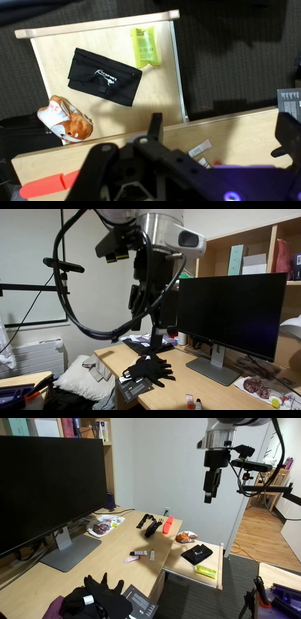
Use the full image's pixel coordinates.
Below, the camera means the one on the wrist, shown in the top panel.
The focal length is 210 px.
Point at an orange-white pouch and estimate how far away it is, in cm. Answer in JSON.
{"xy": [67, 119], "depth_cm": 52.4}
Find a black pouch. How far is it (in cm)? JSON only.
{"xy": [104, 76], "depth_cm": 52.7}
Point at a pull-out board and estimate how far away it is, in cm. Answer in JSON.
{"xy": [160, 93], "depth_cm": 56.7}
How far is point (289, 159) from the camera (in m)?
0.574
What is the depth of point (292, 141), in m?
0.138
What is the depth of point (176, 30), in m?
1.159
